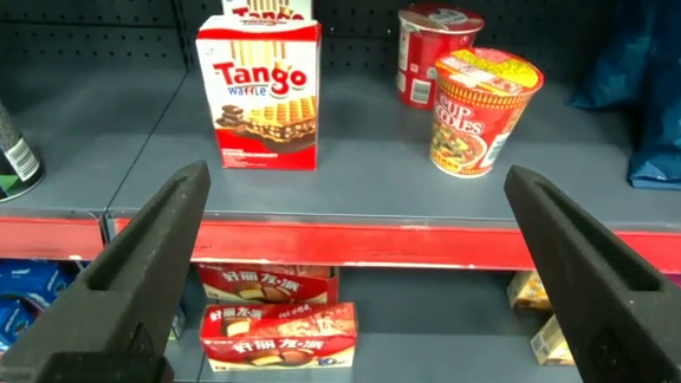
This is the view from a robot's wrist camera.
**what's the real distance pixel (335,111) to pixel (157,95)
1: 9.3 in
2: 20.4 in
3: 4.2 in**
1

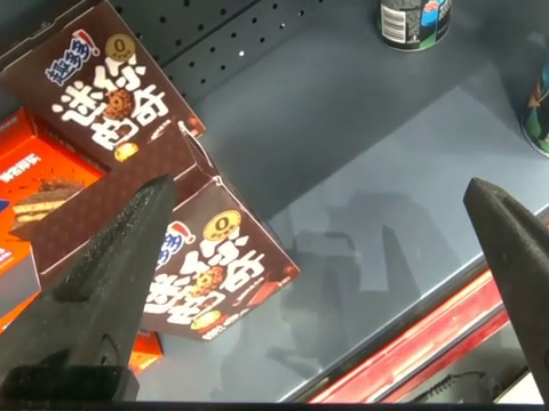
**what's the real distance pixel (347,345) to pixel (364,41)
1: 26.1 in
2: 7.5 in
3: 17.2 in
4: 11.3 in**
4

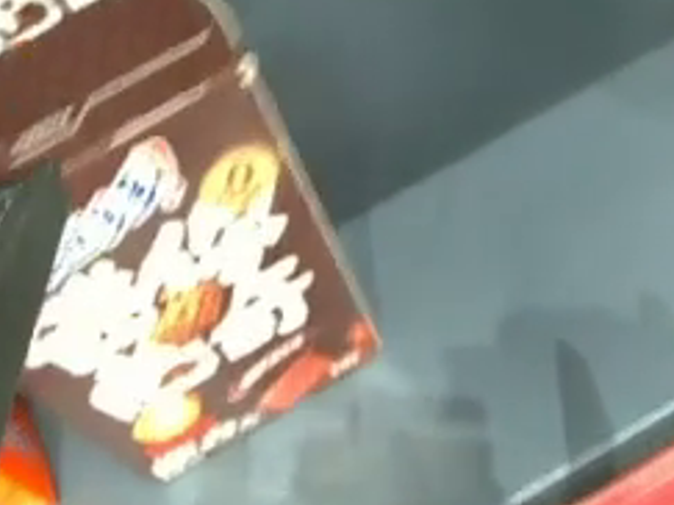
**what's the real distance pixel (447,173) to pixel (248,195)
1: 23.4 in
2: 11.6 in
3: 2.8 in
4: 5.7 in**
4

